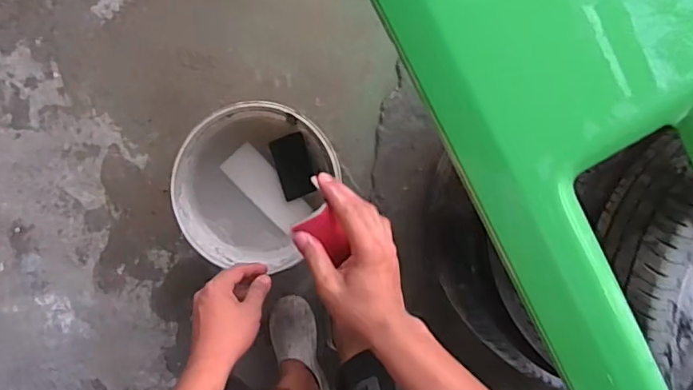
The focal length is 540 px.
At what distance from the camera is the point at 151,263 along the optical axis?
1235 mm

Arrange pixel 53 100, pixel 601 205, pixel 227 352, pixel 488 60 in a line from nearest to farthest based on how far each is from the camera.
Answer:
pixel 488 60 < pixel 227 352 < pixel 601 205 < pixel 53 100

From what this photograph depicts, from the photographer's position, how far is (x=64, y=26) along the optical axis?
1163mm

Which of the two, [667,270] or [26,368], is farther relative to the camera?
[26,368]

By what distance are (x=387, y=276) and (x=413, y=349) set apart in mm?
69

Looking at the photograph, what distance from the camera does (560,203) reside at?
530mm

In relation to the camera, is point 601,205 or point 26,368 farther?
point 26,368

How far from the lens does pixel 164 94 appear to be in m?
1.209

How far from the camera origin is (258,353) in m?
1.226

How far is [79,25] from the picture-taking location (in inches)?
45.88

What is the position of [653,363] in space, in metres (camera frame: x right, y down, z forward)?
(0.303, 0.166, 0.584)

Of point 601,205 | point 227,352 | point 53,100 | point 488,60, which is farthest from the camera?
point 53,100

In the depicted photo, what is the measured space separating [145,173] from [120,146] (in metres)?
0.085

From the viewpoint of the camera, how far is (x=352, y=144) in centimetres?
126.2

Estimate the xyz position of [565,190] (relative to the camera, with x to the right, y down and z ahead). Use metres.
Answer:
(0.203, -0.005, 0.531)

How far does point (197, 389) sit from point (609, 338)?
395 mm

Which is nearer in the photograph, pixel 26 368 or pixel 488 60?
pixel 488 60

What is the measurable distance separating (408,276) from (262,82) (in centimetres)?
56.6

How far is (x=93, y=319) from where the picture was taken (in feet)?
4.020

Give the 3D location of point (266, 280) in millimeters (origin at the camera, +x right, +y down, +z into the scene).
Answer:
(-94, 99, 629)

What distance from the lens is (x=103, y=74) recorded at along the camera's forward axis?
3.896ft

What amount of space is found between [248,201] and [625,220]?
65.2 cm

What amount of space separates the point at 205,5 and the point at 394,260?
0.920 m
